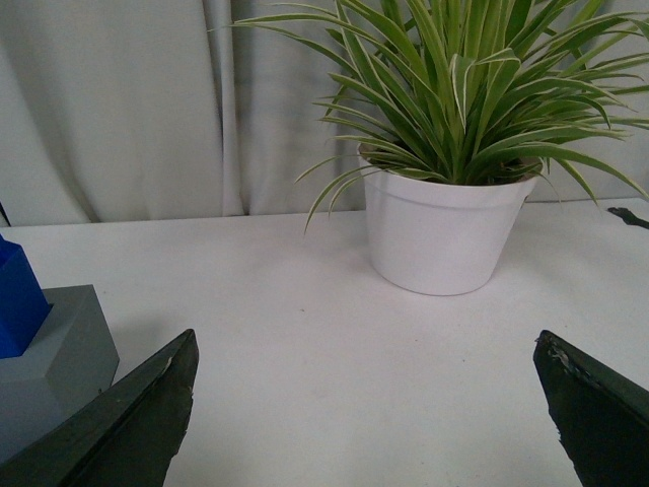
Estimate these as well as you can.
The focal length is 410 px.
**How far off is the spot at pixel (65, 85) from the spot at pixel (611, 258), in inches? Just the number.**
26.7

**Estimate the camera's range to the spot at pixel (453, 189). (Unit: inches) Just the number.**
13.3

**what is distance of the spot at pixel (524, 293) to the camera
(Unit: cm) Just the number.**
42.7

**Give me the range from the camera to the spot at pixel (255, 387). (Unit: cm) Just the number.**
31.9

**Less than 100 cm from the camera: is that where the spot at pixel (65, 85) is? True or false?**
True

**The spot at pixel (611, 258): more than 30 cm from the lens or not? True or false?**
True

